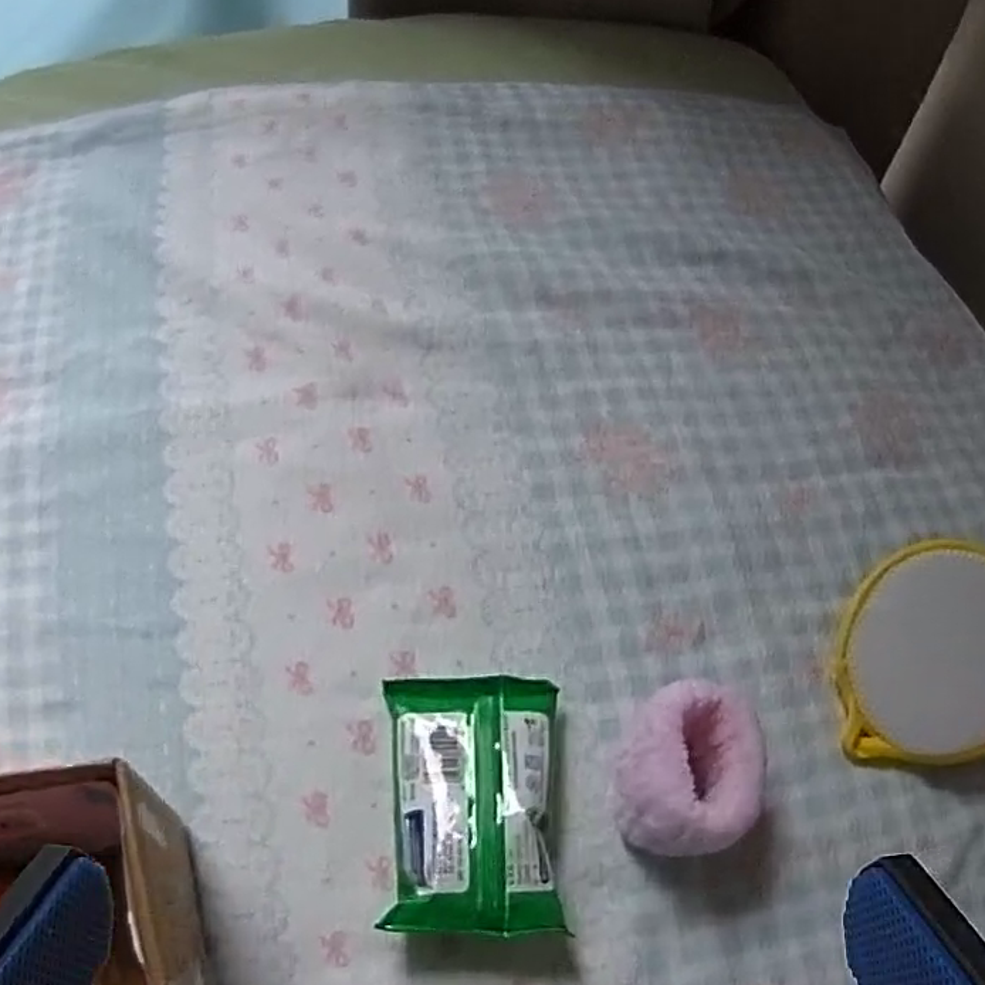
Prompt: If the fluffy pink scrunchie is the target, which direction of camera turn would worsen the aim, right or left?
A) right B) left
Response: B) left

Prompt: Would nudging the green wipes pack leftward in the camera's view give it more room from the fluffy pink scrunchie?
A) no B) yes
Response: B) yes

